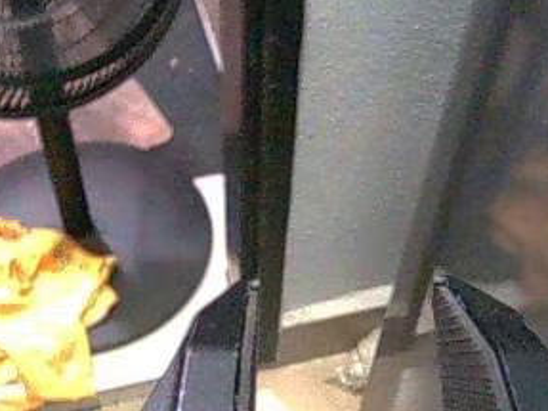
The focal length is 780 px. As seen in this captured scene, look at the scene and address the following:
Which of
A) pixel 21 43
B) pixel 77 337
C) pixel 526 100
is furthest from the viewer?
pixel 77 337

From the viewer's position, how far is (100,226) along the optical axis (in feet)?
3.185

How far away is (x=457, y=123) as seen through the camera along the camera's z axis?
48.9 cm

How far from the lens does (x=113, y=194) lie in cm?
101.0

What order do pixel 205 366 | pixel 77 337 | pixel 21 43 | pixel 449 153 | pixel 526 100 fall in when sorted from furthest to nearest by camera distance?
pixel 77 337, pixel 21 43, pixel 449 153, pixel 526 100, pixel 205 366

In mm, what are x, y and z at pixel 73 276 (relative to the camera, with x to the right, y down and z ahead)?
(-233, 82, 901)

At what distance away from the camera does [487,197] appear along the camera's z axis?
1.507ft

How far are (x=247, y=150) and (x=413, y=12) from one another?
0.595 feet

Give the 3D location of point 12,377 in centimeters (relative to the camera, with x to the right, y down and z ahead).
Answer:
(-27.9, 18.3, 82.4)

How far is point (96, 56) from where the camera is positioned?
2.218 ft

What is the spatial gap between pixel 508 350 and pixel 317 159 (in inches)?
24.47

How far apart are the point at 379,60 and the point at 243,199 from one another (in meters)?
0.180

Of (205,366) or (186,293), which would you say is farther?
(186,293)

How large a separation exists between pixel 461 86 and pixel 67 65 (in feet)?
1.180

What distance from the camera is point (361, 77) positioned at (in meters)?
0.651

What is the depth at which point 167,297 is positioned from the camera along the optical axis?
0.916m

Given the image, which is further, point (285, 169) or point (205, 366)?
point (285, 169)

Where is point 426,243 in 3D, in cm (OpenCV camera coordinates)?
(11.3, 2.8, 57.4)

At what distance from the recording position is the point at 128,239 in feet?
3.149

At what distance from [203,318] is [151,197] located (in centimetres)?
92.8

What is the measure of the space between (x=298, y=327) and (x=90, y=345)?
0.238 metres

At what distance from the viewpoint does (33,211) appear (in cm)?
99.1

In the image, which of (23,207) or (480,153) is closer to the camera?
(480,153)
